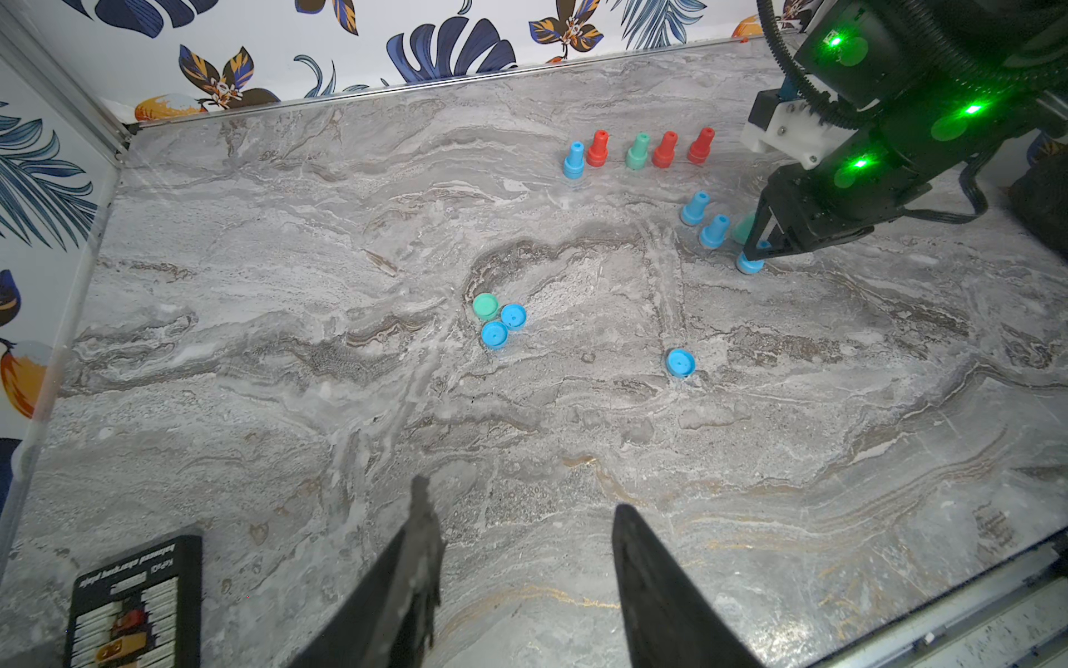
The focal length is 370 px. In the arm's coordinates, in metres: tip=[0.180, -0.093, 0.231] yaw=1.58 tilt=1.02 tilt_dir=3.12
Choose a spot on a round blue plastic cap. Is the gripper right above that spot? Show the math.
Round blue plastic cap: at (495, 332)
Spot straight below the gripper: (509, 549)
Gap right in the image ~ -0.017 m
Gap up in the image ~ 0.173 m
Image right, in the arm's axes = (cos(yaw), sin(yaw)) = (cos(1.58), sin(1.58)) = (-0.009, 1.000)
Image up, in the arm's axes = (-sin(yaw), cos(yaw)) = (-1.000, -0.009)
Move = gap right * image right + gap up * image up = -0.017 * (-0.009, 1.000) + 0.173 * (-1.000, -0.009) = (-0.173, -0.019) m
Target = tip + move = (0.180, -0.093) + (-0.173, -0.019) = (0.007, -0.112) m
Length of the move = sqrt((-0.173)**2 + (-0.019)**2) = 0.174 m
Lined up (within 0.02 m)? 0.174 >= 0.02, so no
